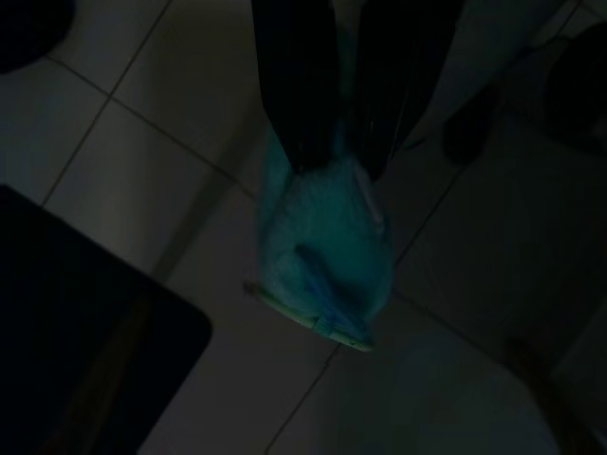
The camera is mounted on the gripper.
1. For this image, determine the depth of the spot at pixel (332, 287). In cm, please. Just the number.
9.7
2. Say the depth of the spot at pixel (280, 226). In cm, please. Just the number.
9.9
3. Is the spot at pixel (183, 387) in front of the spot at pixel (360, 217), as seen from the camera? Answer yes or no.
No.
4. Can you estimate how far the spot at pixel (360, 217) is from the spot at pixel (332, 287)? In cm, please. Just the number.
2.0
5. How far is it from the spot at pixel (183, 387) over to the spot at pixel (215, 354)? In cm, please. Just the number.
8.1
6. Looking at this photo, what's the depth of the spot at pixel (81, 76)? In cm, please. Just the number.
71.4
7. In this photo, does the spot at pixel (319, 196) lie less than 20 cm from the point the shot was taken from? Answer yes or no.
Yes.
